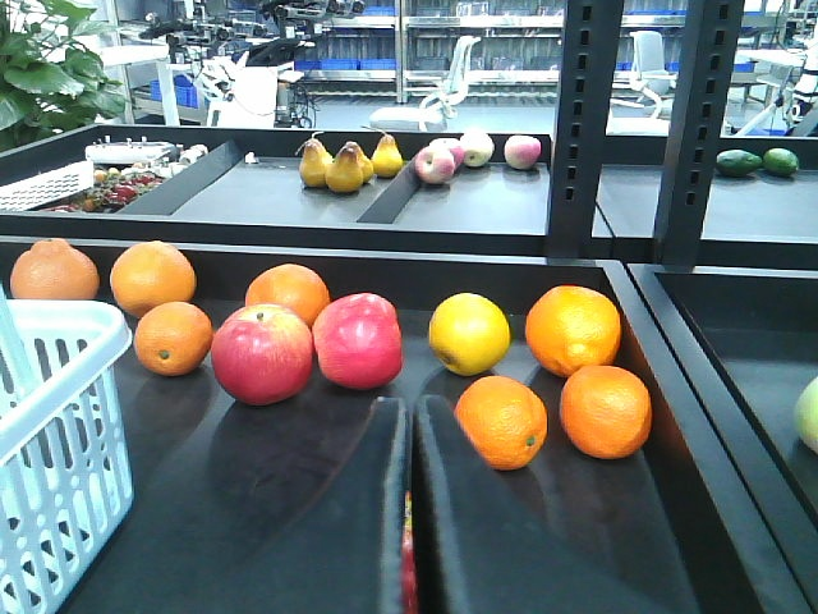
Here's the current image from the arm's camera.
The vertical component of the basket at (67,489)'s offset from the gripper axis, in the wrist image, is 0.171m down.
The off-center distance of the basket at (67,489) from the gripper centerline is 0.197m to the left.
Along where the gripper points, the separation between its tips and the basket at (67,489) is 0.205m.
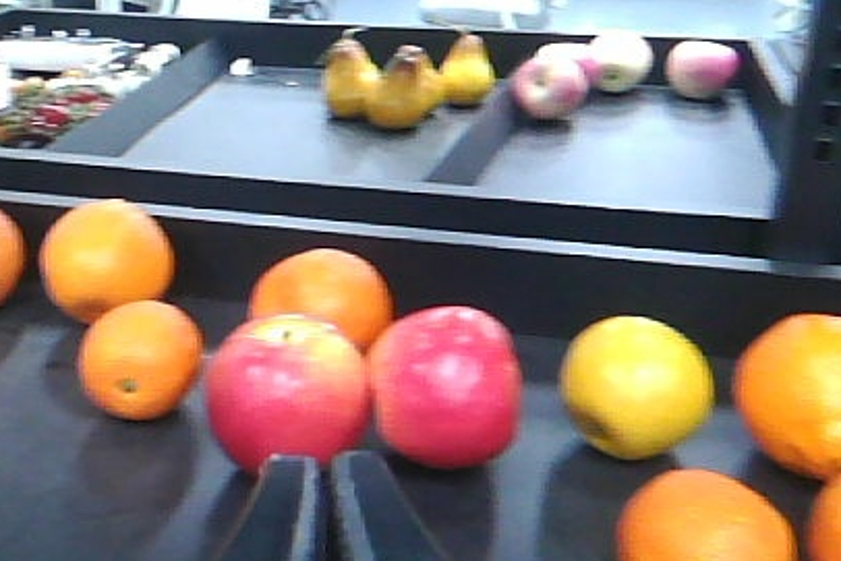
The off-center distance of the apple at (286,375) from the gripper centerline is 0.015m to the left.
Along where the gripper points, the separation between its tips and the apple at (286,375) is 0.398m.
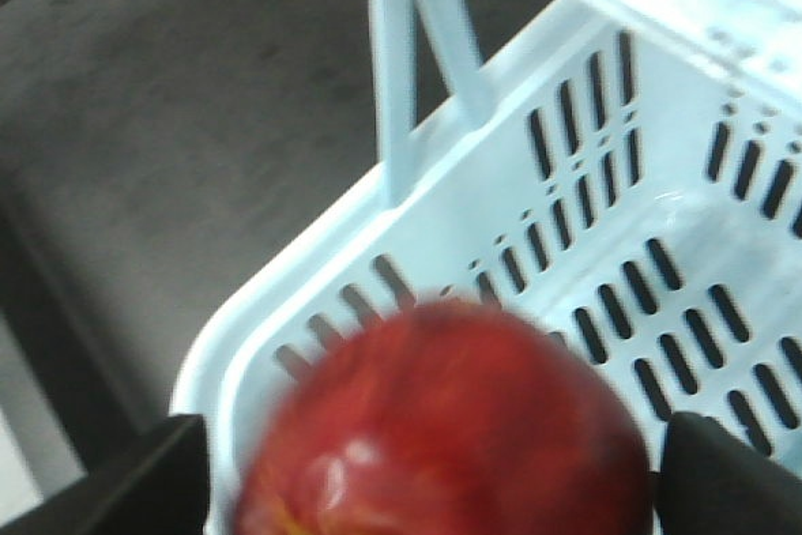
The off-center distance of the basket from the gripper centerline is 0.102m to the right.
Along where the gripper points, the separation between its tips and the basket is 0.219m.
